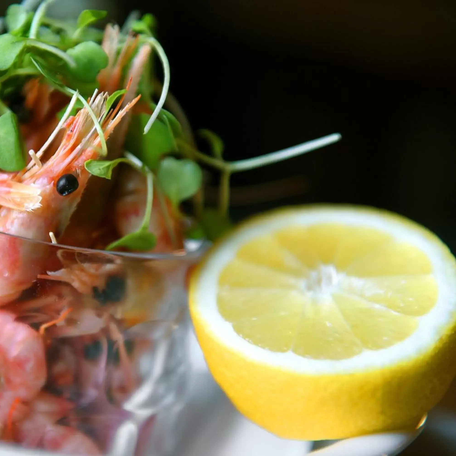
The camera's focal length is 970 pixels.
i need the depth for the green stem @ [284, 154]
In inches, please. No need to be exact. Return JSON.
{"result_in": 9}
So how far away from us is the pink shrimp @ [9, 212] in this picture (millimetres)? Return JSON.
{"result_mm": 217}
